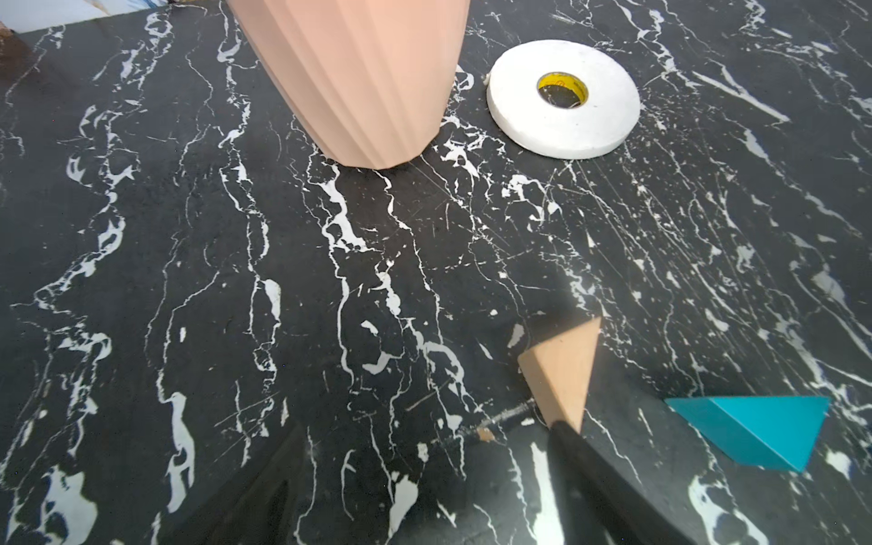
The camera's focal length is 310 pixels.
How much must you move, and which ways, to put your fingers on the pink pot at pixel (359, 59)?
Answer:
You'd move 3.1 centimeters left, 10.3 centimeters up and 10.4 centimeters forward.
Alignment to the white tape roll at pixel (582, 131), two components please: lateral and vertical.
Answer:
Go 11.7 centimeters right and 6.8 centimeters up.
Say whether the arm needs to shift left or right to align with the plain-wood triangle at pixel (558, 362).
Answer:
Right, I think.
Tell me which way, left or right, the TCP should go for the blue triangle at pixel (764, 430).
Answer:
Right, that's it.
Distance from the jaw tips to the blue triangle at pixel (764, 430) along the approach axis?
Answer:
Something like 2.2 centimeters.
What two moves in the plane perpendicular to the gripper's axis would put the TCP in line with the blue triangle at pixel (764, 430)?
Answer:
The sideways and vertical offset from the gripper's axis to the blue triangle at pixel (764, 430) is 14.0 centimeters right and 2.7 centimeters down.
